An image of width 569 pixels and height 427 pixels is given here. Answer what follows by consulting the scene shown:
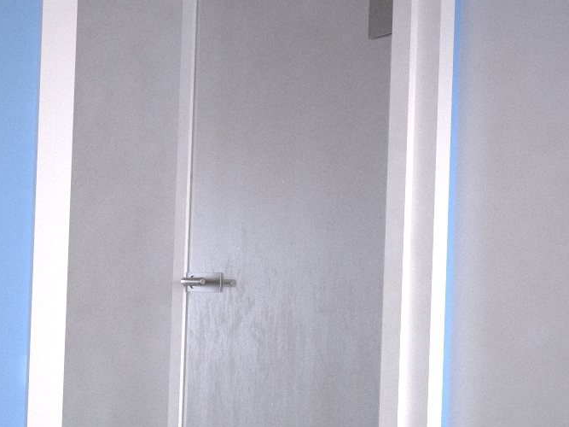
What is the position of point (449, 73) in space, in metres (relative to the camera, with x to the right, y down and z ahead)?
(0.41, -0.34, 1.89)

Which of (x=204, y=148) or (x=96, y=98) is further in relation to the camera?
(x=96, y=98)

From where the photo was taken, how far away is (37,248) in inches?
46.1

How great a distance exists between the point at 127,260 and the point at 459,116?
5.41 feet

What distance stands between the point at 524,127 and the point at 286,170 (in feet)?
2.29

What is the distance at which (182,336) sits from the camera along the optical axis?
2.43 meters

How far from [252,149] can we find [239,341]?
57 cm

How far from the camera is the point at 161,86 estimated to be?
3.00 m

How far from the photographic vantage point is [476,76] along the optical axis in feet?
6.19

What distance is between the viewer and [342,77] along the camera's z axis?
207cm

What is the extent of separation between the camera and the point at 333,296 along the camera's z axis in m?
2.00

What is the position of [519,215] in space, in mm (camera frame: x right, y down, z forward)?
(548, 4, 1748)

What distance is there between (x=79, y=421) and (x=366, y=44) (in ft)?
7.06

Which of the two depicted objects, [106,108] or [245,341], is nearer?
[245,341]

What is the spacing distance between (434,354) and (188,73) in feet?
4.18

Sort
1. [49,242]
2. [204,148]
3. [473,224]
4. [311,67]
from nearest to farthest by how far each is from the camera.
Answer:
1. [49,242]
2. [473,224]
3. [311,67]
4. [204,148]

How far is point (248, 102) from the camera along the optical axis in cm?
233

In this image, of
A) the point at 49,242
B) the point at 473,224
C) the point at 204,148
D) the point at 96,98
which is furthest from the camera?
the point at 96,98

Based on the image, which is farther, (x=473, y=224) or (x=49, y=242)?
(x=473, y=224)

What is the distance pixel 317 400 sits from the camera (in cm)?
201

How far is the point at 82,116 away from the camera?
3.50 metres

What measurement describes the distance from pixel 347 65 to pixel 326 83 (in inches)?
3.2

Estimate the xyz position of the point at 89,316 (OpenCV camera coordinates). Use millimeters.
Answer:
(-846, 447, 3294)
